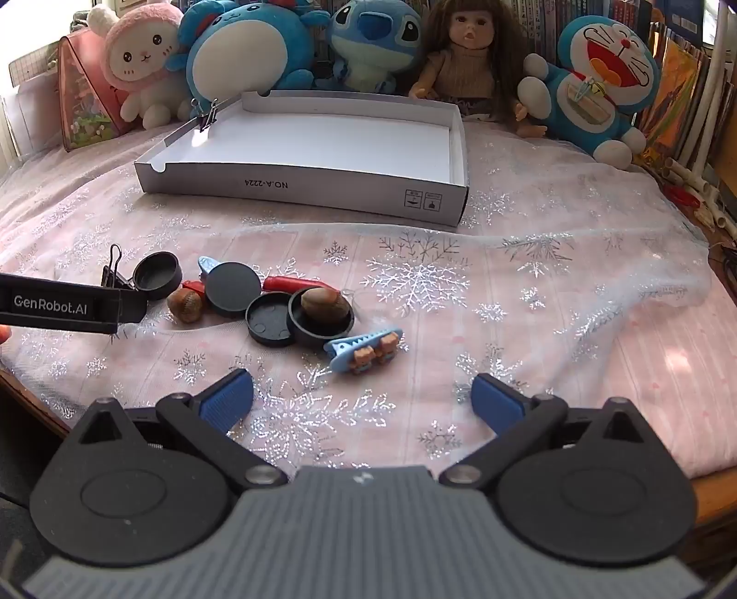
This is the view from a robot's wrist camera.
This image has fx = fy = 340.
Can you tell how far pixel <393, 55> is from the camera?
The depth is 0.389 meters.
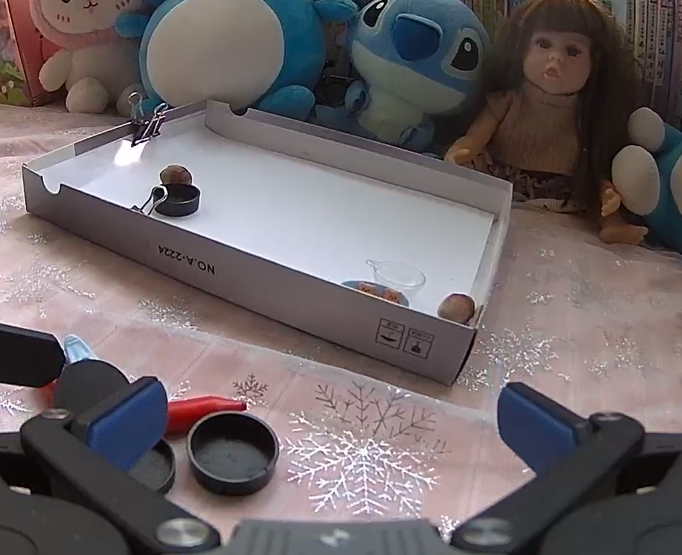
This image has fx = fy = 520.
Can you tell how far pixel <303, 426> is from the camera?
The depth is 0.204 meters.
